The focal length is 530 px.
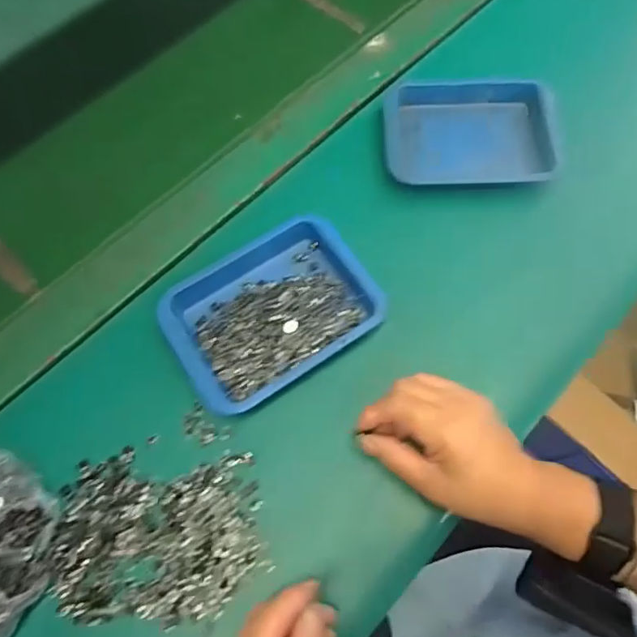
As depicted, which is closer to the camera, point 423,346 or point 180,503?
point 180,503

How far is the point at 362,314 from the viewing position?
16.85 inches

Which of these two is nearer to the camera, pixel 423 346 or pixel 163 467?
pixel 163 467

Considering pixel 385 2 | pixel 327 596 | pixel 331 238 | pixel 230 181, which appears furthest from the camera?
pixel 385 2

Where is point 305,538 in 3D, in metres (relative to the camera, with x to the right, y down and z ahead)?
(-0.008, 0.155, 0.376)

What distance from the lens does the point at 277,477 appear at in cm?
38.9

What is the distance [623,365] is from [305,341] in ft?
3.313

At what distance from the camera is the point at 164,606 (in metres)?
0.356

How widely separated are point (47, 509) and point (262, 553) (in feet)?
0.496

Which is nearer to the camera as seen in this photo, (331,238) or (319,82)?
(331,238)

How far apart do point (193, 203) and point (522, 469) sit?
0.351 meters

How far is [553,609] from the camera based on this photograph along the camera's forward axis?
13.60 inches

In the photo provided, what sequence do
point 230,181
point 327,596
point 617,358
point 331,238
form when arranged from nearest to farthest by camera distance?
point 327,596 → point 331,238 → point 230,181 → point 617,358

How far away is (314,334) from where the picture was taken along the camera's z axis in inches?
16.63

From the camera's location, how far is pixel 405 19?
21.51 inches

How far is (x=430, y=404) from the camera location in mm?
346

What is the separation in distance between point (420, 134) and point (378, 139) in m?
0.042

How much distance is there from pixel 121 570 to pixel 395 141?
418mm

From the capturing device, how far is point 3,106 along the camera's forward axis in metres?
0.548

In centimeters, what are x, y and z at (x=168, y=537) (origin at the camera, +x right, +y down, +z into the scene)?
(-10.2, 15.0, 37.2)

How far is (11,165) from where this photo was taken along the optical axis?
0.472 meters

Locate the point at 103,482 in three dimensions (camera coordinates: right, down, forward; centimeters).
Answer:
(-15.2, 11.7, 38.8)

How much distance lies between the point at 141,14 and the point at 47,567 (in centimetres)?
57.7
